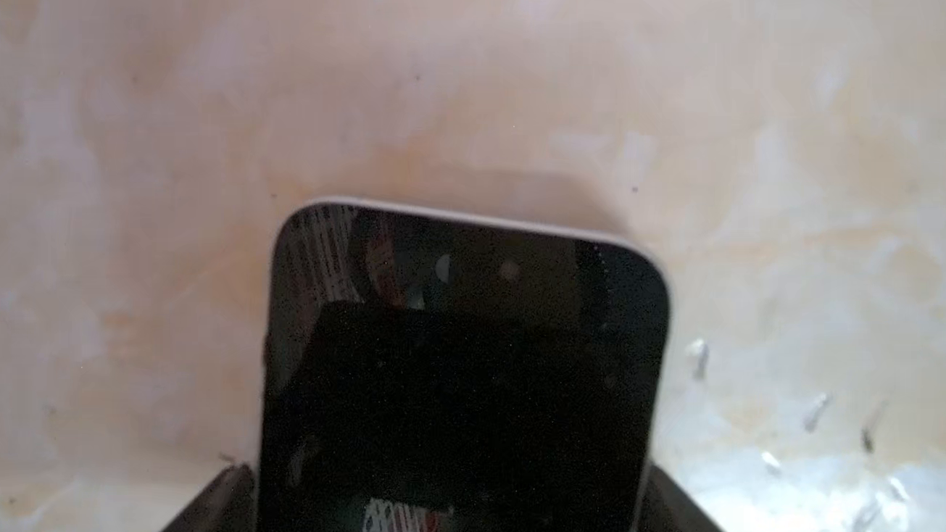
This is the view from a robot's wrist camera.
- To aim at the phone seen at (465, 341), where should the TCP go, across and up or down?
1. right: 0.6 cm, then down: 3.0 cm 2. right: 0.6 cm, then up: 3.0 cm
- 2.
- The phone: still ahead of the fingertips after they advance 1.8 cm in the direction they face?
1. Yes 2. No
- 2.
